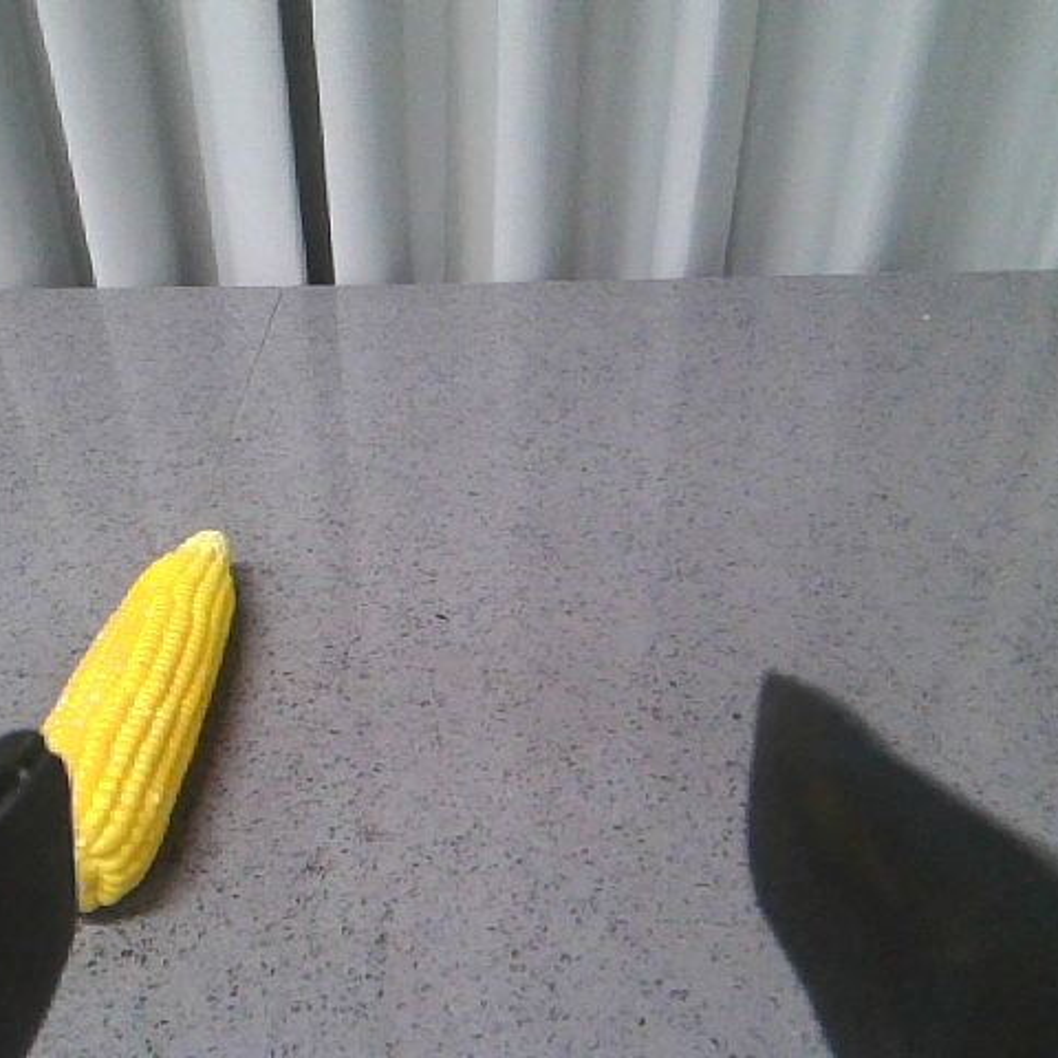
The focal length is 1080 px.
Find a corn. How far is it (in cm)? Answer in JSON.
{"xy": [122, 726], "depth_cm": 36.0}
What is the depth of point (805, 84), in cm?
69.9
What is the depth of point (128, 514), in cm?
54.0
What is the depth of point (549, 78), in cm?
69.1
